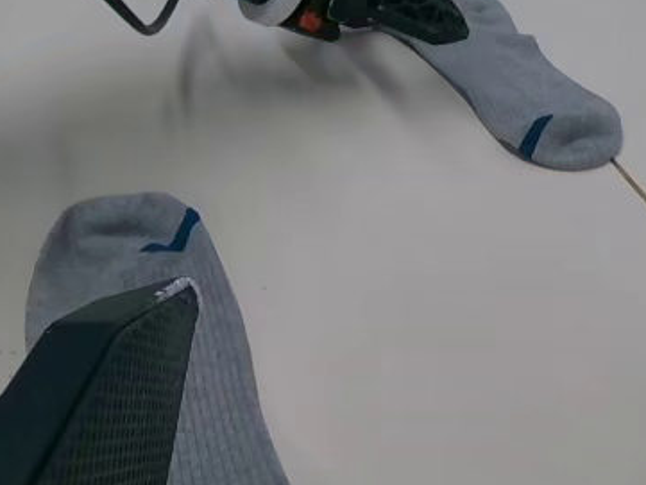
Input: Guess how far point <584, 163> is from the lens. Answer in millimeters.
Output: approx. 386 millimeters
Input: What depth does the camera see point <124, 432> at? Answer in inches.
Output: approx. 3.0 inches
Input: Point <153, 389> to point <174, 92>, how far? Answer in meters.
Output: approx. 0.333 meters
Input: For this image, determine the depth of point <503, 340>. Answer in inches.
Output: approx. 11.8 inches
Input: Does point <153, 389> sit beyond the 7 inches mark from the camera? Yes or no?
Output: no
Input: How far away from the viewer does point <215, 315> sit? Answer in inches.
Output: approx. 11.4 inches
